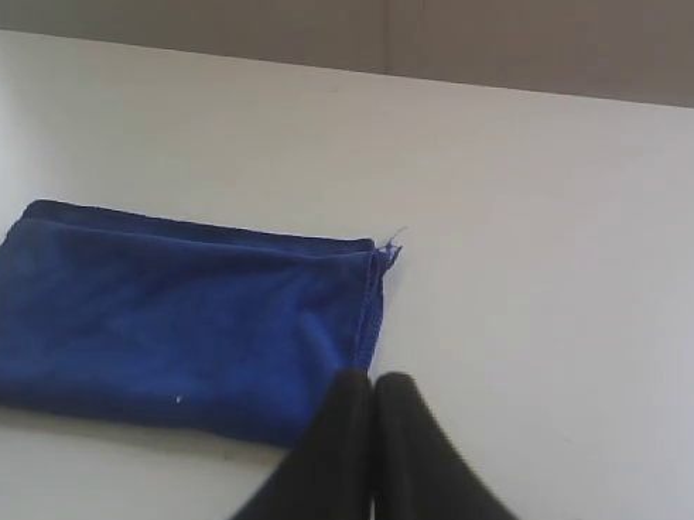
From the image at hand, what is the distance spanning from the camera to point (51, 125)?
26.98 inches

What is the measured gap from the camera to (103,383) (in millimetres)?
449

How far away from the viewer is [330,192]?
1.913 feet

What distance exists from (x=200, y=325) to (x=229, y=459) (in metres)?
0.100

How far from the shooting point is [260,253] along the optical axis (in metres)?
0.511

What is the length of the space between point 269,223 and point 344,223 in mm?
61

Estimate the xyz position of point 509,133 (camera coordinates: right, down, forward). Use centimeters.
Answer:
(14.7, -11.5, 62.4)

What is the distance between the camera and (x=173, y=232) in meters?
0.546

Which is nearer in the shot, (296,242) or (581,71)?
(296,242)

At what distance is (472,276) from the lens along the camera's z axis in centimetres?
50.5

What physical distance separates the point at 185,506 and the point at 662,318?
324 millimetres

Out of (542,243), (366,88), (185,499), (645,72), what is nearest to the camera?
(185,499)

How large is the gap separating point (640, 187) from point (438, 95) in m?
0.215

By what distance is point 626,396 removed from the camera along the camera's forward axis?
0.427 meters

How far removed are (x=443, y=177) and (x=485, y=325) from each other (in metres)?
0.163

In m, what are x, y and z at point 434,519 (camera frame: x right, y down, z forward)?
(0.009, 0.027, 0.075)

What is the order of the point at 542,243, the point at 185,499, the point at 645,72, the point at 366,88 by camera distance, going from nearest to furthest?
the point at 185,499, the point at 542,243, the point at 366,88, the point at 645,72

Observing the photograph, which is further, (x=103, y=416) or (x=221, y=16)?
(x=221, y=16)

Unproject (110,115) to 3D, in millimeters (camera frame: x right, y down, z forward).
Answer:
(-231, -142, 690)

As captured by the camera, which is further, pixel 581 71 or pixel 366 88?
pixel 581 71

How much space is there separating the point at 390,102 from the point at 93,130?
286mm

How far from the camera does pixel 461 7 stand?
2.996 ft

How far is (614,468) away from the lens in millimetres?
396
